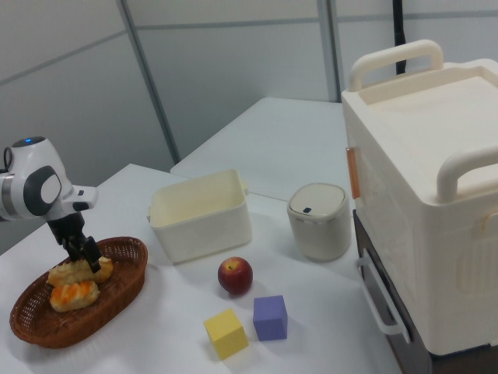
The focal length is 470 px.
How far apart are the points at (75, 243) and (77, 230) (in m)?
0.041
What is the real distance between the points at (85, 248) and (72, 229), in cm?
5.1
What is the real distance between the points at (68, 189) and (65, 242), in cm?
15.1
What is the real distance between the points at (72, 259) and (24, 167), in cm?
33.5
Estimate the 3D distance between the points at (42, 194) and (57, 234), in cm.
17.6
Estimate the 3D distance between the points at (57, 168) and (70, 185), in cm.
6.1
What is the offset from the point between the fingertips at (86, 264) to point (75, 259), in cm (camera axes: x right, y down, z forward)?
-3.7, -1.0, 2.2
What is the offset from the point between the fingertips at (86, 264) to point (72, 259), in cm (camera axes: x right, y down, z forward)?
-4.1, -0.9, 1.7
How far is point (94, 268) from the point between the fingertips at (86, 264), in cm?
5.5
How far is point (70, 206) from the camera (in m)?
1.045
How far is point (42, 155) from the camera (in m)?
0.977
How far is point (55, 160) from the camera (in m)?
1.010
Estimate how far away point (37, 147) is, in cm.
97.1
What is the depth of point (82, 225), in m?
1.102
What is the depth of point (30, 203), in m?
0.920
